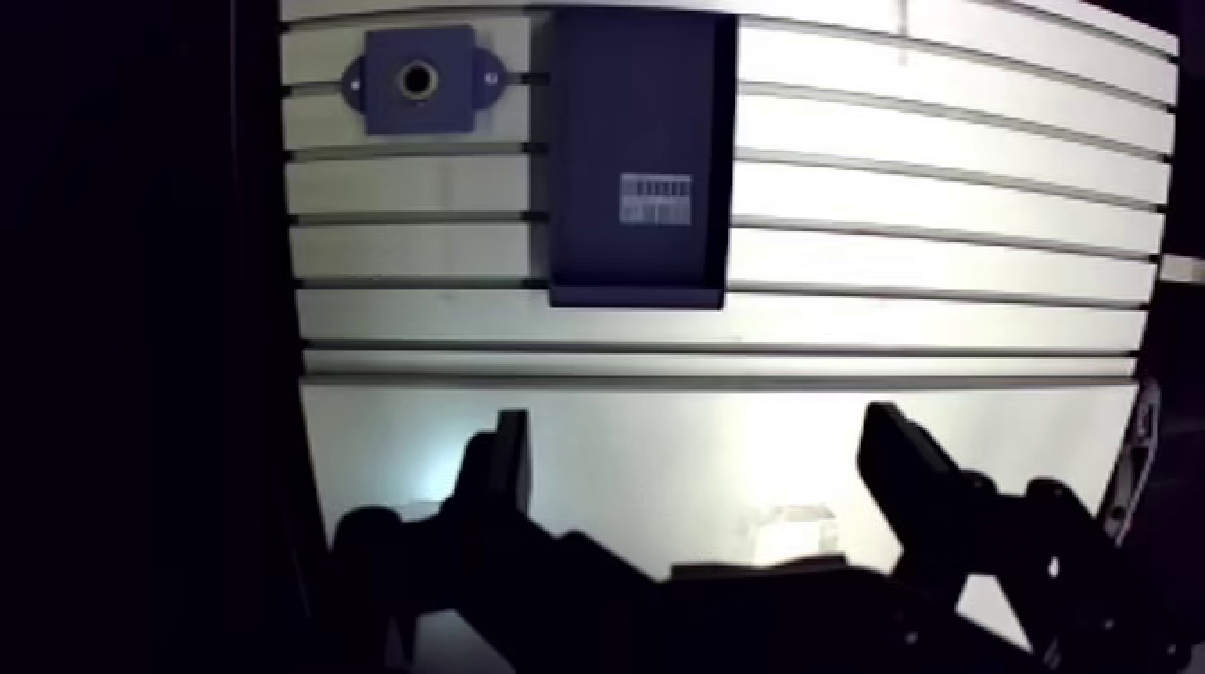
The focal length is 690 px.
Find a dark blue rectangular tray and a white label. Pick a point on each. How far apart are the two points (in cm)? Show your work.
Dark blue rectangular tray: at (641, 110), depth ≈ 46.1 cm
White label: at (657, 196), depth ≈ 48.1 cm
Gap across the image ≈ 5.9 cm
Depth gap = 48.1 − 46.1 = 2.0 cm
Distance = √(gap across the image² + depth gap²) = √(5.9² + 2.0²) = 6.2 cm
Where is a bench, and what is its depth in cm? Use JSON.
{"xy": [933, 196], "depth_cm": 48.5}
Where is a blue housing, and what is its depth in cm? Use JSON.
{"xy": [418, 79], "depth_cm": 43.9}
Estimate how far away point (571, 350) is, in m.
0.53
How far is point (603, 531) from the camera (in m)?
0.57
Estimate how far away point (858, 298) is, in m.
0.51
